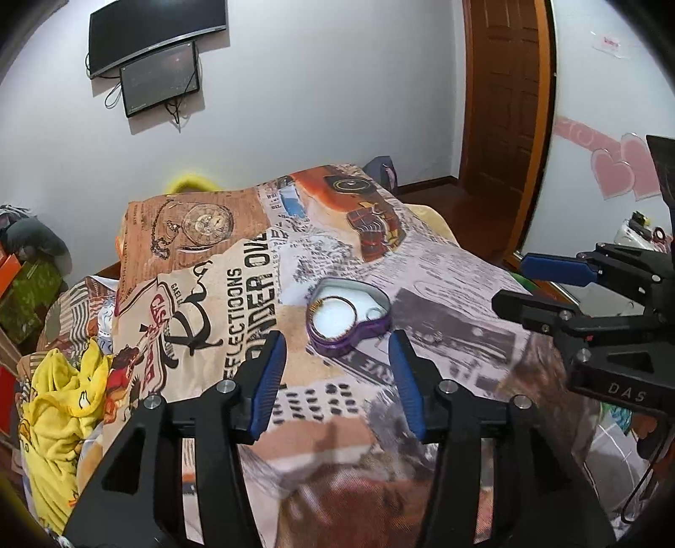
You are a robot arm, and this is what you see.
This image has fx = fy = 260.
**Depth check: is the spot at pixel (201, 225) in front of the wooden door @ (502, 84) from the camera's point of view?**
Yes

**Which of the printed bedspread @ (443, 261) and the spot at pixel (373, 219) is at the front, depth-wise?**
The printed bedspread @ (443, 261)

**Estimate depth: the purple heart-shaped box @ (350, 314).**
Approx. 29.8 cm

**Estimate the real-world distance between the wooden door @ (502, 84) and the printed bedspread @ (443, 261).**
Approx. 183.6 cm

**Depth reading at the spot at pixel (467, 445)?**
Approx. 5.0 cm

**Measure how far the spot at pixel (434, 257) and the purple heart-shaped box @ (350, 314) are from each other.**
Approx. 18.3 cm

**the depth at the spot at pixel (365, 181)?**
Approx. 75.1 cm

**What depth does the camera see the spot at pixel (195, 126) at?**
Approx. 101.2 cm

